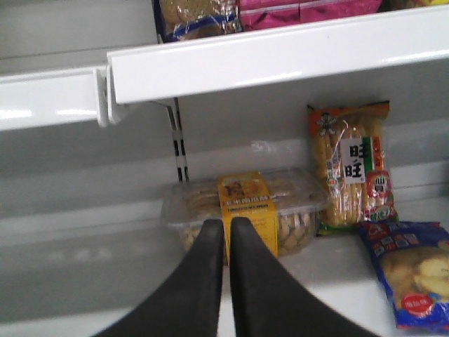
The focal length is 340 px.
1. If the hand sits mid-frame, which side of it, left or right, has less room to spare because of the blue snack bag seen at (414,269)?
right
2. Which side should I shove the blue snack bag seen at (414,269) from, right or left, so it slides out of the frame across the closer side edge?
left
